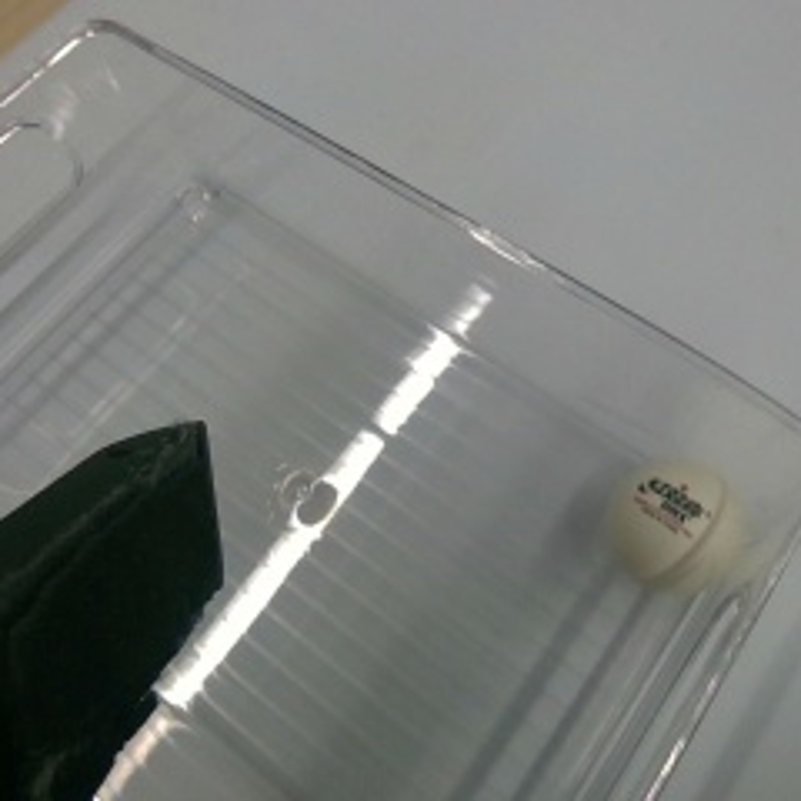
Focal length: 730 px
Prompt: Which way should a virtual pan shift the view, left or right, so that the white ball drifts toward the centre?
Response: right

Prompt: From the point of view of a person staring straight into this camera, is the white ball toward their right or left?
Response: left

